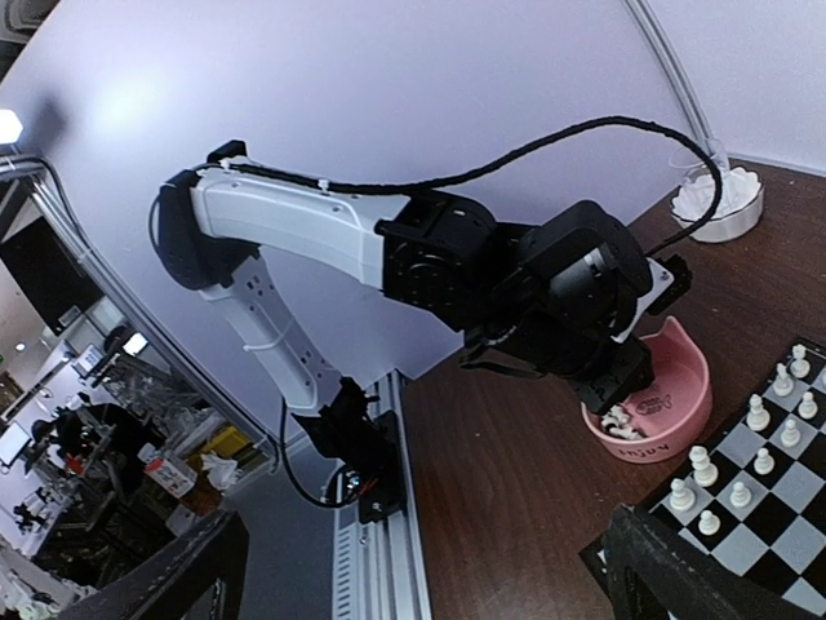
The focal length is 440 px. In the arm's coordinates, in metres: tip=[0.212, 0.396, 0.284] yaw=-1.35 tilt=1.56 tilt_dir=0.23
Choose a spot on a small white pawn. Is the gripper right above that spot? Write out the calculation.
Small white pawn: pixel (790, 438)
Where the gripper would land: below the image
Gap right in the image ~ 0.167 m
Gap up in the image ~ 0.115 m
Image right, in the arm's axes = (cos(yaw), sin(yaw)) = (cos(-1.35), sin(-1.35)) = (0.219, -0.976)
Image up, in the arm's axes = (-sin(yaw), cos(yaw)) = (0.976, 0.219)
Move = gap right * image right + gap up * image up = 0.167 * (0.219, -0.976) + 0.115 * (0.976, 0.219) = (0.149, -0.138) m
Goal = tip + move = (0.212, 0.396) + (0.149, -0.138) = (0.361, 0.258) m
Length of the move = sqrt(0.149**2 + (-0.138)**2) = 0.203 m
Lined up (within 0.02 m)? 0.203 >= 0.02, so no
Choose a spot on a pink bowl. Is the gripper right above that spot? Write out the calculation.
Pink bowl: pixel (673, 410)
Where the gripper would land: below the image
Gap right in the image ~ 0.105 m
Gap up in the image ~ 0.220 m
Image right, in the arm's axes = (cos(yaw), sin(yaw)) = (cos(-1.35), sin(-1.35)) = (0.219, -0.976)
Image up, in the arm's axes = (-sin(yaw), cos(yaw)) = (0.976, 0.219)
Move = gap right * image right + gap up * image up = 0.105 * (0.219, -0.976) + 0.220 * (0.976, 0.219) = (0.238, -0.054) m
Goal = tip + move = (0.212, 0.396) + (0.238, -0.054) = (0.450, 0.342) m
Length of the move = sqrt(0.238**2 + (-0.054)**2) = 0.244 m
Lined up (within 0.02 m)? 0.244 >= 0.02, so no
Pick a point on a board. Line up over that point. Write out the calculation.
Board: pixel (769, 541)
Where the gripper would land: below the image
Gap right in the image ~ 0.111 m
Gap up in the image ~ 0.057 m
Image right, in the arm's axes = (cos(yaw), sin(yaw)) = (cos(-1.35), sin(-1.35)) = (0.219, -0.976)
Image up, in the arm's axes = (-sin(yaw), cos(yaw)) = (0.976, 0.219)
Move = gap right * image right + gap up * image up = 0.111 * (0.219, -0.976) + 0.057 * (0.976, 0.219) = (0.080, -0.096) m
Goal = tip + move = (0.212, 0.396) + (0.080, -0.096) = (0.292, 0.300) m
Length of the move = sqrt(0.080**2 + (-0.096)**2) = 0.125 m
Lined up to begin with (within 0.02 m)? 0.125 >= 0.02, so no
